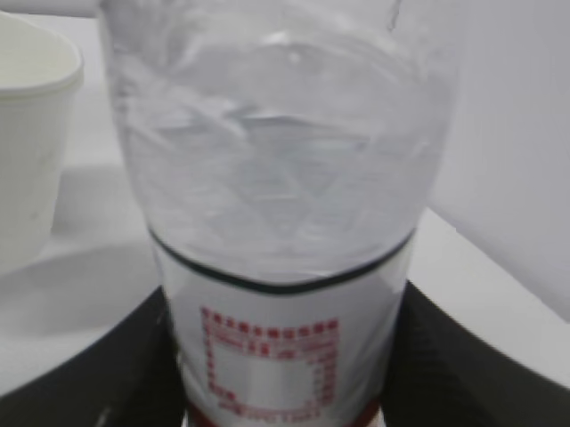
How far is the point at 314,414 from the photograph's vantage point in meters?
0.08

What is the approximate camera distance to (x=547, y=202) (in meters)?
0.32

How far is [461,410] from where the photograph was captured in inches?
2.39

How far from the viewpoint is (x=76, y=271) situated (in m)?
0.26

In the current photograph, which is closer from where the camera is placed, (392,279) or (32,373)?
(392,279)

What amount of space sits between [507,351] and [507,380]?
0.25 m

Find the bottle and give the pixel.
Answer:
(281,294)

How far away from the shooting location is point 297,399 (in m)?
0.07

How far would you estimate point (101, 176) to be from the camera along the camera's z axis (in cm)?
34.1

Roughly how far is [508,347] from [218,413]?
0.859 feet

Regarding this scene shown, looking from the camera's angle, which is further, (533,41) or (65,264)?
(533,41)

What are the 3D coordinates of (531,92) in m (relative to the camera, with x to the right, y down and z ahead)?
(0.176, -0.076, 0.319)

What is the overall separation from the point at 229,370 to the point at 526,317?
30.5 centimetres

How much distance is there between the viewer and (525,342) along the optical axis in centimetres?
29.0

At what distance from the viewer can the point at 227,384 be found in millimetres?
74

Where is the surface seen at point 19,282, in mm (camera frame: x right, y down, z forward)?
(-146, 46, 241)

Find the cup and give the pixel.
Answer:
[31, 133]

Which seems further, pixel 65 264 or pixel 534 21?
pixel 534 21

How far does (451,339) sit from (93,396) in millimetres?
60
